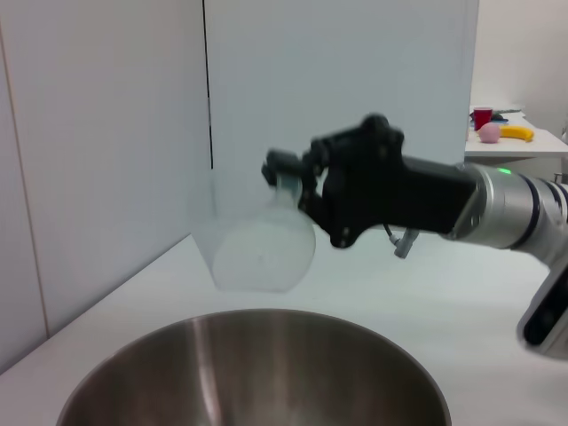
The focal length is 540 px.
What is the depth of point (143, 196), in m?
0.71
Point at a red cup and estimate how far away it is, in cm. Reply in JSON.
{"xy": [481, 118], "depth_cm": 189.3}
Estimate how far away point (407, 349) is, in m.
0.52
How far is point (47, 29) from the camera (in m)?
0.52
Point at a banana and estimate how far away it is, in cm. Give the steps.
Location: (516, 132)
Edges: (500, 129), (533, 135)
Apparent span = sqrt((533 - 500)**2 + (135 - 129)**2) = 34 px
Actual span ~ 10.2 cm
Depth = focal length * actual span / apparent span = 540 * 10.2 / 34 = 162.0 cm
